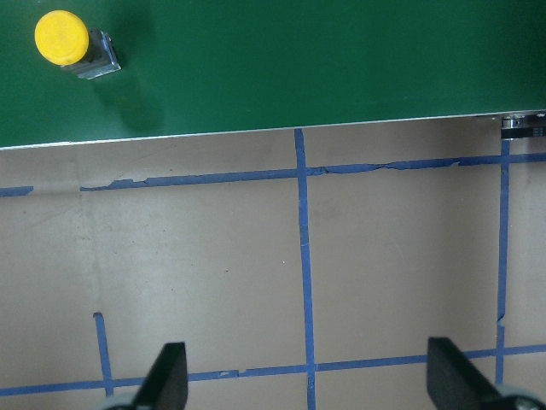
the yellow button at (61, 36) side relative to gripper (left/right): left
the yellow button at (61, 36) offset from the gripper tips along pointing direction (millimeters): 160
